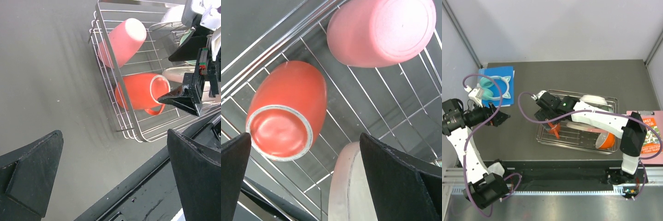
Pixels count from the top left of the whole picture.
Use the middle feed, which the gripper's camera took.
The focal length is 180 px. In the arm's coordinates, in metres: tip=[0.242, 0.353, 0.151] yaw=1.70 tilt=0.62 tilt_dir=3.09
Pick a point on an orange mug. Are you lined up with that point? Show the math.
Orange mug: pixel (287, 110)
Where the gripper would land if it went straight down: (305, 135)
Offset right in the image ≈ -0.014 m
Offset up in the image ≈ 0.022 m
Image right, in the arm's axes = (cos(yaw), sin(yaw)) = (cos(1.70), sin(1.70)) = (-0.129, 0.992)
Image up, in the arm's axes = (-sin(yaw), cos(yaw)) = (-0.992, -0.129)
Move = offset right × image right + offset up × image up = -0.014 × (-0.129, 0.992) + 0.022 × (-0.992, -0.129) = (-0.020, -0.017) m
Target = tip + move = (0.242, 0.353) + (-0.020, -0.017) = (0.222, 0.336) m
Length of the move = √((-0.020)² + (-0.017)²) = 0.026 m
Lined up (within 0.02 m)? 0.026 ≥ 0.02, so no
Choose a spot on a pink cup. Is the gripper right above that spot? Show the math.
Pink cup: pixel (379, 30)
Where the gripper would land if it went straight down: (305, 135)
Offset right in the image ≈ 0.053 m
Offset up in the image ≈ 0.082 m
Image right, in the arm's axes = (cos(yaw), sin(yaw)) = (cos(1.70), sin(1.70)) = (-0.129, 0.992)
Image up, in the arm's axes = (-sin(yaw), cos(yaw)) = (-0.992, -0.129)
Move = offset right × image right + offset up × image up = 0.053 × (-0.129, 0.992) + 0.082 × (-0.992, -0.129) = (-0.088, 0.042) m
Target = tip + move = (0.242, 0.353) + (-0.088, 0.042) = (0.154, 0.395) m
Length of the move = √((-0.088)² + 0.042²) = 0.098 m
Lined up (within 0.02 m)? 0.098 ≥ 0.02, so no
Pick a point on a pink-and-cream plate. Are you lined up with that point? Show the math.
Pink-and-cream plate: pixel (351, 183)
Where the gripper would land if it went straight down: (305, 135)
Offset right in the image ≈ 0.048 m
Offset up in the image ≈ -0.059 m
Image right, in the arm's axes = (cos(yaw), sin(yaw)) = (cos(1.70), sin(1.70)) = (-0.129, 0.992)
Image up, in the arm's axes = (-sin(yaw), cos(yaw)) = (-0.992, -0.129)
Move = offset right × image right + offset up × image up = 0.048 × (-0.129, 0.992) + (-0.059) × (-0.992, -0.129) = (0.052, 0.055) m
Target = tip + move = (0.242, 0.353) + (0.052, 0.055) = (0.294, 0.408) m
Length of the move = √(0.052² + 0.055²) = 0.076 m
Lined up (within 0.02 m)? 0.076 ≥ 0.02, so no
